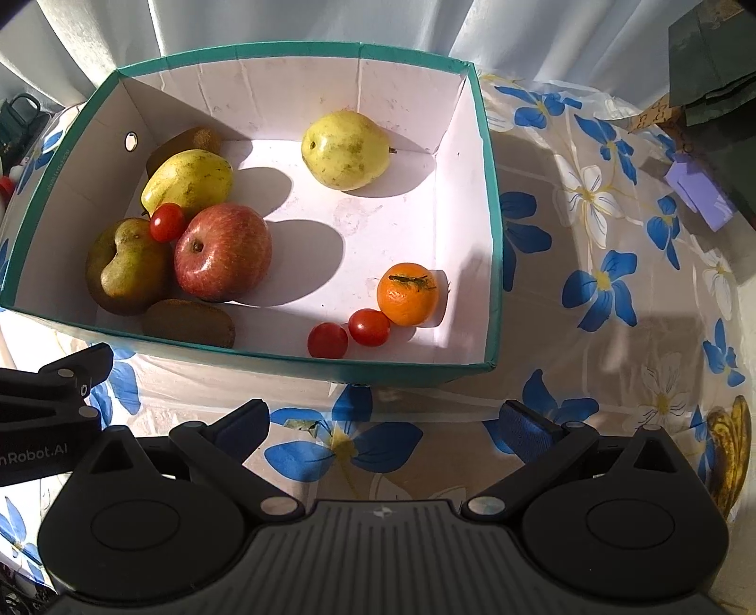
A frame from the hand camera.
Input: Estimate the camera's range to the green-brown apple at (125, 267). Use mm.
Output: 181 mm
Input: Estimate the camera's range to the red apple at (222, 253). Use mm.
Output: 192 mm
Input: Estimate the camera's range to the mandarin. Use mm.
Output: 218 mm
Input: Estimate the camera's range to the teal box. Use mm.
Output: 161 mm
